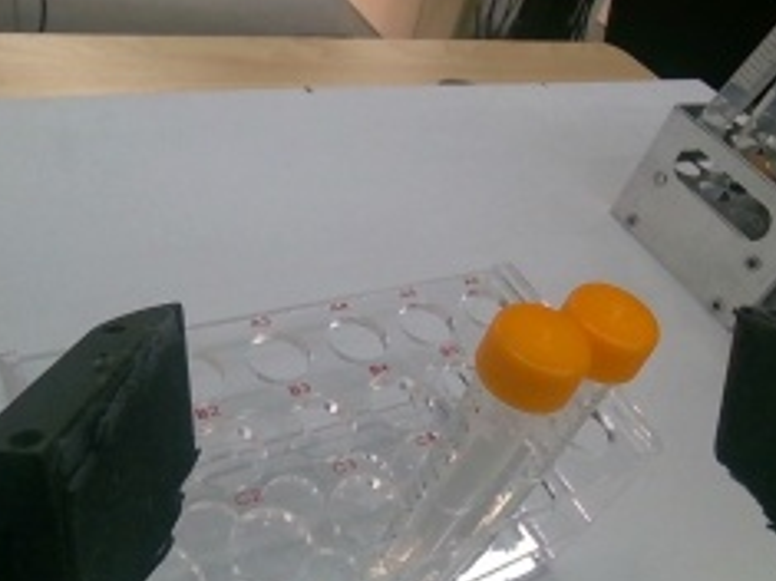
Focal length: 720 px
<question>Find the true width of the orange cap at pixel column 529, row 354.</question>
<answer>About 1.9 cm</answer>
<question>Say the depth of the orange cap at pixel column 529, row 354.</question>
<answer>About 13.4 cm</answer>
